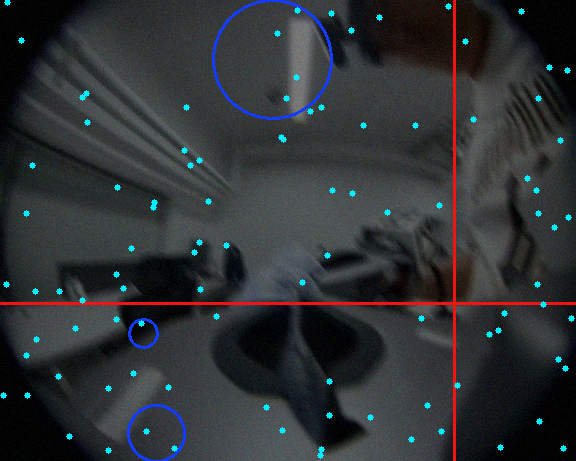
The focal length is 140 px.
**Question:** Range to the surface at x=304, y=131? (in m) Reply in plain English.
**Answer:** It's 2.14 m away.

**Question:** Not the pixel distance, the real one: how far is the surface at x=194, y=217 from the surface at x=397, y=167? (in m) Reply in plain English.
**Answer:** It's about 4.12 m.

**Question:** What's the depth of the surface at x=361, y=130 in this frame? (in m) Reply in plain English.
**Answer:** Close to 1.98 m.

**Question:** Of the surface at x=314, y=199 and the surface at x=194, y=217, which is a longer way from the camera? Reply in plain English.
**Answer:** The surface at x=314, y=199, it's more distant.

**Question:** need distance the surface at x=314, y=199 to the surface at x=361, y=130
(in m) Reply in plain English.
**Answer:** 1.60 m or so.

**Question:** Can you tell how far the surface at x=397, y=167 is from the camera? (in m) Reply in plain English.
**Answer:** 2.45 m, roughly.

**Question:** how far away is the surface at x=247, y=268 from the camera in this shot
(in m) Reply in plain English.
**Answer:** It's roughly 2.34 m from the lens.

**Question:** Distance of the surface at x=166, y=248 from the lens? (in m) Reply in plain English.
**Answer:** 1.34 m from the camera.

